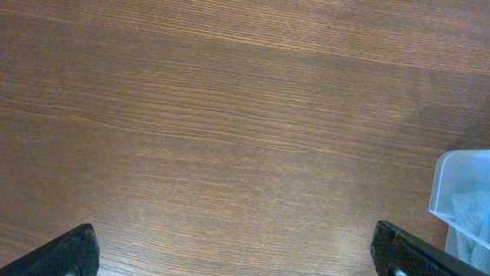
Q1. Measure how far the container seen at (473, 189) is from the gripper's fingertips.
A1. about 32.4 centimeters

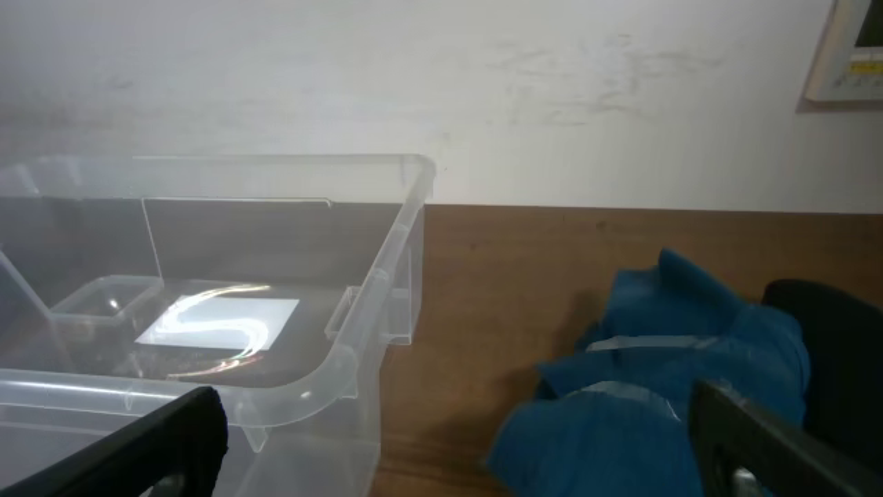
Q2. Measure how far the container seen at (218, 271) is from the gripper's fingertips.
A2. about 43.0 centimeters

